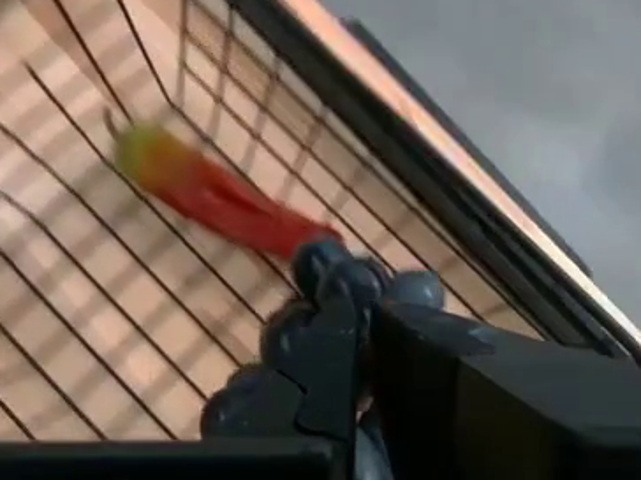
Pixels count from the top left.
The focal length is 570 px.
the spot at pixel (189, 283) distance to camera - 11.9 inches
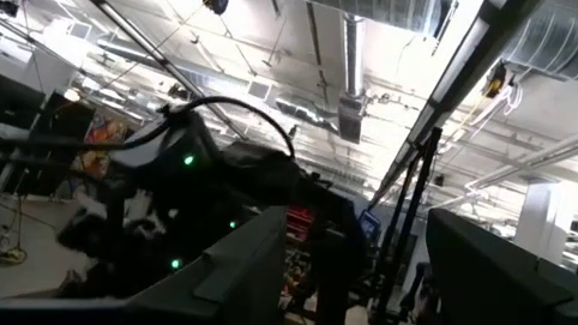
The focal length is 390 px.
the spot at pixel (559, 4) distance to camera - 77.9 inches
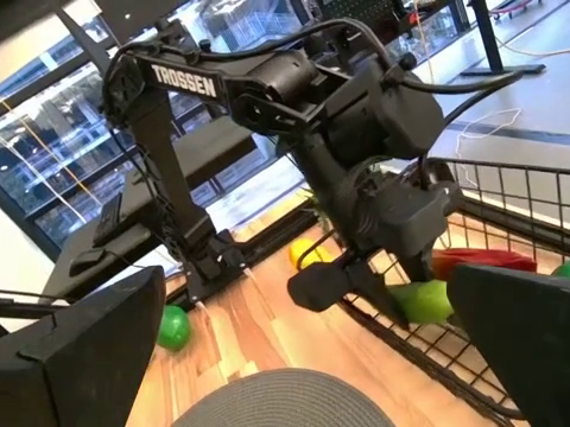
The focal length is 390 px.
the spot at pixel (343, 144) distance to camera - 13.3 inches
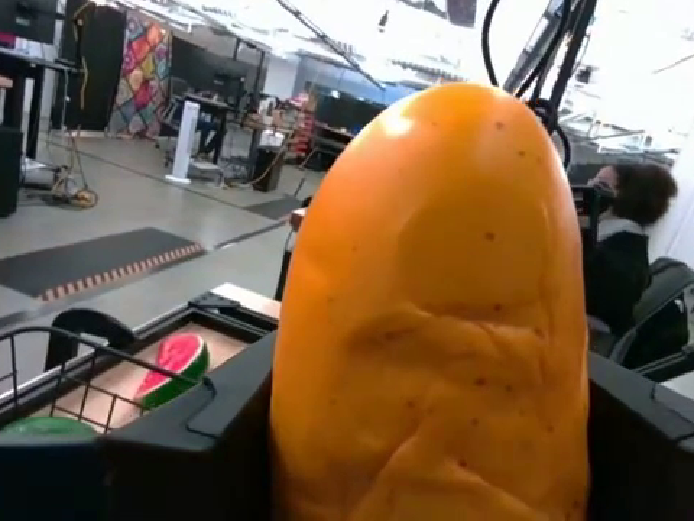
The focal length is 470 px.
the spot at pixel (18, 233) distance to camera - 122.0 inches
